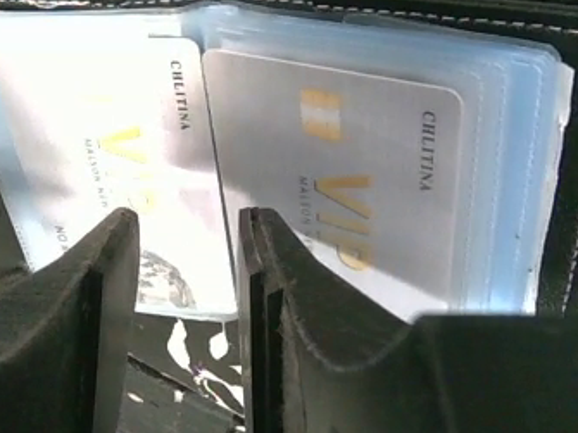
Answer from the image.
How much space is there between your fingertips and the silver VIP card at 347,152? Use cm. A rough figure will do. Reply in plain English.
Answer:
The silver VIP card at 347,152 is located 4 centimeters from the end effector's fingertips.
